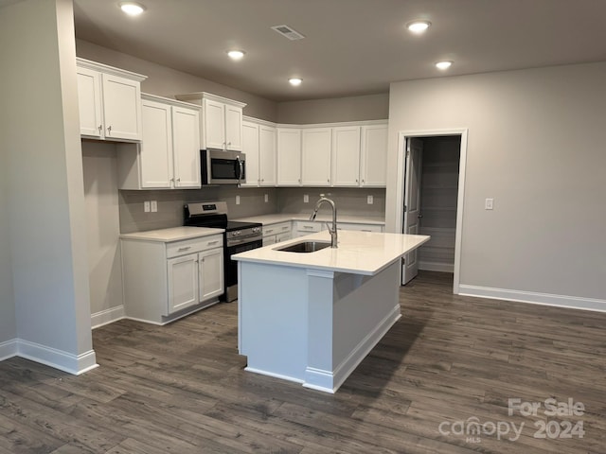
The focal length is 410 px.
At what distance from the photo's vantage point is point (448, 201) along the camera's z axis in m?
6.44

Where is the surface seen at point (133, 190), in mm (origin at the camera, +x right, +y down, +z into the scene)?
(-1732, -374, 4203)

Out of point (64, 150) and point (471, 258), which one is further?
point (471, 258)

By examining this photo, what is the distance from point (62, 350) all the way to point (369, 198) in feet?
14.5

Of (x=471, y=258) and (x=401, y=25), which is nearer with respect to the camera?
(x=401, y=25)

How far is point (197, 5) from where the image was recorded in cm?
295

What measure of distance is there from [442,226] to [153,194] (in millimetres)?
4385

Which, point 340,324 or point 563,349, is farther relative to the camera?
point 563,349

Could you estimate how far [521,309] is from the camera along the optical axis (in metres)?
4.56

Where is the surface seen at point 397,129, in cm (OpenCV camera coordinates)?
(122, -127, 531)

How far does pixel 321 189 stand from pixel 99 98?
12.2ft

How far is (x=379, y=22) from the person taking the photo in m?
3.22

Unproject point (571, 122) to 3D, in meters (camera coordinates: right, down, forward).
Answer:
(2.93, -1.14, 4.48)

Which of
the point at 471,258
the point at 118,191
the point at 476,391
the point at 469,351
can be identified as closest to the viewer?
the point at 476,391

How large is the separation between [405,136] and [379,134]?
47 centimetres

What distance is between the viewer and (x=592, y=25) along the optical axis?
10.7 ft

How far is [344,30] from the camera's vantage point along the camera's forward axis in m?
3.42

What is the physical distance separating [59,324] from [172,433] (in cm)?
141

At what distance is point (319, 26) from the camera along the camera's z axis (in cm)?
334

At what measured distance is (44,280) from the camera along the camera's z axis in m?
3.11

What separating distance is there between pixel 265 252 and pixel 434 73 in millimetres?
3180

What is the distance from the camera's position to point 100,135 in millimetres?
3473

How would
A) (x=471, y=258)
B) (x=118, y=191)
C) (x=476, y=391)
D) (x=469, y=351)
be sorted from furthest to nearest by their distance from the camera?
(x=471, y=258)
(x=118, y=191)
(x=469, y=351)
(x=476, y=391)
